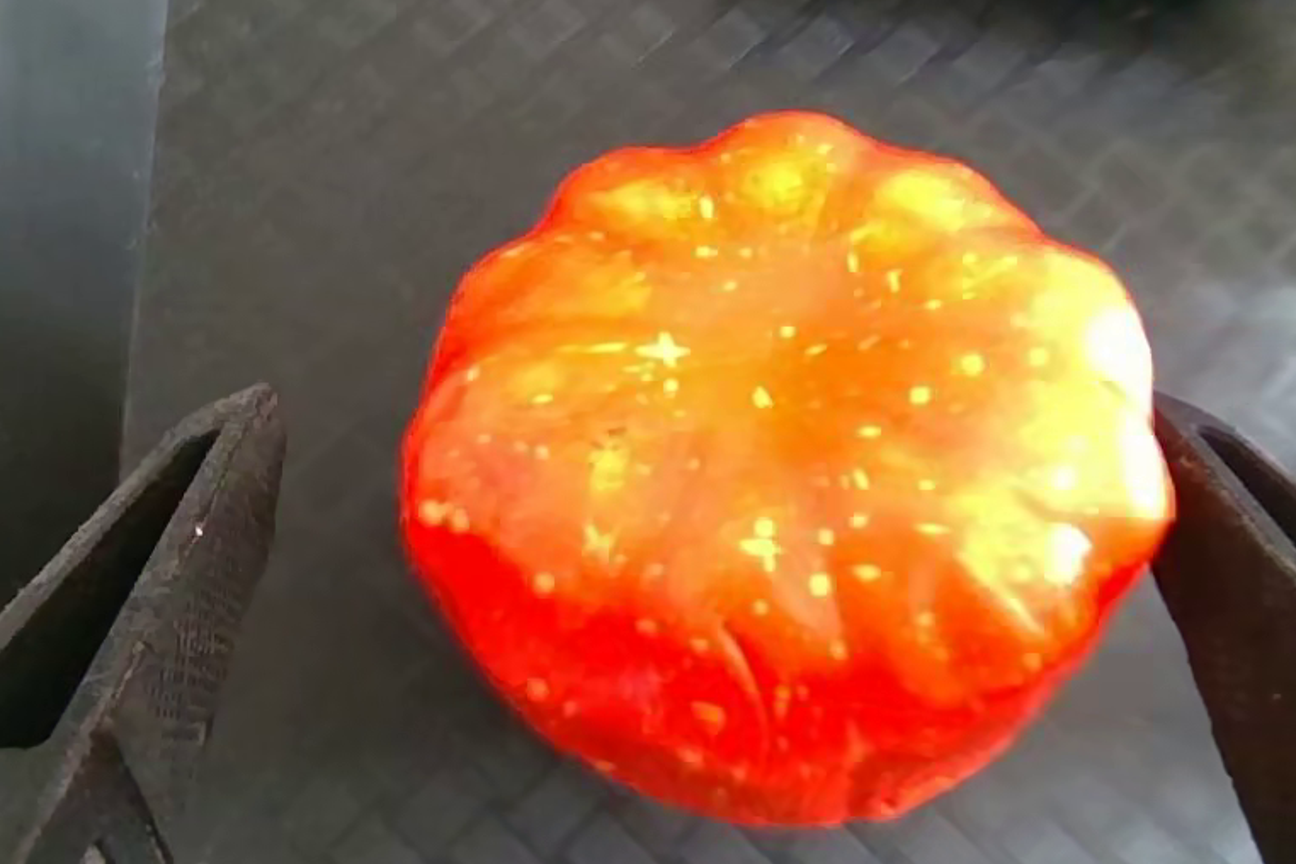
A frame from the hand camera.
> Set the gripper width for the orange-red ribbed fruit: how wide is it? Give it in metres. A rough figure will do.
0.07 meters.
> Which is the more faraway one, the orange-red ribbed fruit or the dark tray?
The dark tray.
